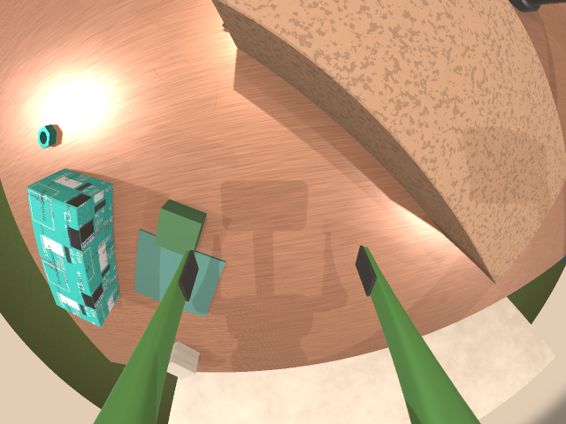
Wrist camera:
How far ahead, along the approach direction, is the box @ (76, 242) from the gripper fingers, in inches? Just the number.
0.6
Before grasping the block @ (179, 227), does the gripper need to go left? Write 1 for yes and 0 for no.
1
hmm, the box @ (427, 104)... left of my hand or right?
right
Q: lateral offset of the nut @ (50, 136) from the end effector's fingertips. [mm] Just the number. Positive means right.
-200
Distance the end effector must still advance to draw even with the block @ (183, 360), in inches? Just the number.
0.8
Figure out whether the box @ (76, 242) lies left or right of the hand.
left
